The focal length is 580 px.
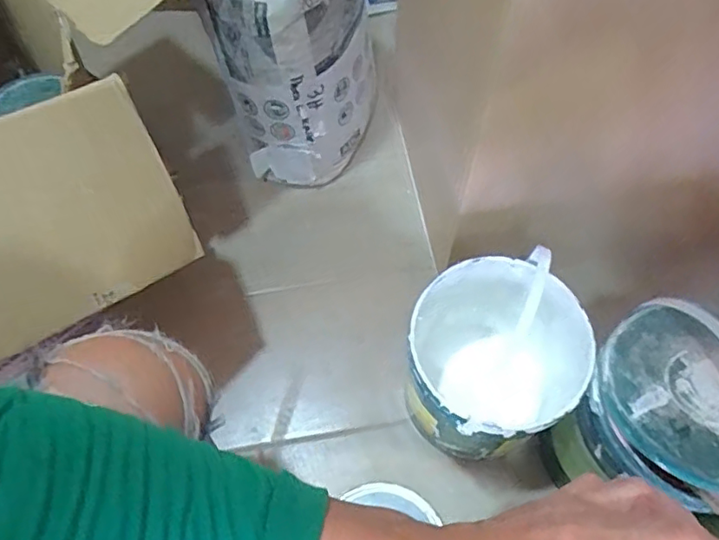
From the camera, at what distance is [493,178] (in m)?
0.589

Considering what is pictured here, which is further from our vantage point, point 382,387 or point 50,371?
point 382,387

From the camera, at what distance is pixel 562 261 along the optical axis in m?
0.762

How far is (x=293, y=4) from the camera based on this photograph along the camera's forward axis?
0.624 metres

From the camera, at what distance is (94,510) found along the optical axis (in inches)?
10.95

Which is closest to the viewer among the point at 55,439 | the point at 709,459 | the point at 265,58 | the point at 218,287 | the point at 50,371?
the point at 55,439

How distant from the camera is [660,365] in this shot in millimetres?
499

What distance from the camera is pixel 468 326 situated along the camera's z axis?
0.708 metres

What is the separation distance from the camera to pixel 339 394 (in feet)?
2.360

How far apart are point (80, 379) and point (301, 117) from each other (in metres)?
0.477

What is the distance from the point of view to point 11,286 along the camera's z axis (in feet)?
1.570

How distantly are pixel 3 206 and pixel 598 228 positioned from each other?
638 millimetres

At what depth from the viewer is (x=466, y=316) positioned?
0.686 meters

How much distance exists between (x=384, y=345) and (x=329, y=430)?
12.5 centimetres

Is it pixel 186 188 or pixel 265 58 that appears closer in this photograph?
pixel 265 58

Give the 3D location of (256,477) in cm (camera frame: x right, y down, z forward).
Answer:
(-5.4, 10.8, 30.2)

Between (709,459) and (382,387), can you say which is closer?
(709,459)

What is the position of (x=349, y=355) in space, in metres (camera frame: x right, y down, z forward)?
(-0.013, 0.105, 0.717)

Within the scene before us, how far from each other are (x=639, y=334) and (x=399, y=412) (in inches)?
12.05

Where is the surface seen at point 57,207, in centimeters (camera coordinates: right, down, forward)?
(-25.0, -5.1, 48.2)

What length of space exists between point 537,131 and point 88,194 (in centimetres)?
40.4

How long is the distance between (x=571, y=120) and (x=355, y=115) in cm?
36.0

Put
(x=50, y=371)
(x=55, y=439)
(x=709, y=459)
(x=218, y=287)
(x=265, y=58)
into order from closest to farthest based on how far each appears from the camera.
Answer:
(x=55, y=439), (x=50, y=371), (x=709, y=459), (x=265, y=58), (x=218, y=287)
